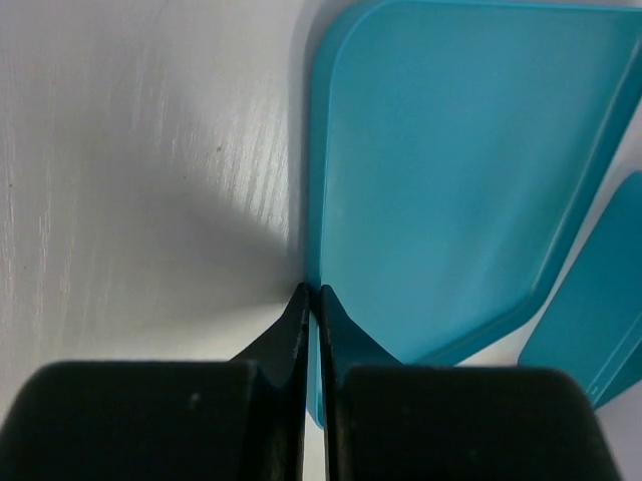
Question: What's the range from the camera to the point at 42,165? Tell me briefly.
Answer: Around 89 mm.

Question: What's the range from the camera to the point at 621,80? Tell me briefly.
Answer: Around 209 mm.

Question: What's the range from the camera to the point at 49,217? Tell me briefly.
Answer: Around 94 mm.

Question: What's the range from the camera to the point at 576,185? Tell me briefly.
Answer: Around 237 mm.

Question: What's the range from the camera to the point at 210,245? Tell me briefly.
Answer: Around 122 mm.

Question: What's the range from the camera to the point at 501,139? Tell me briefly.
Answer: Around 175 mm.

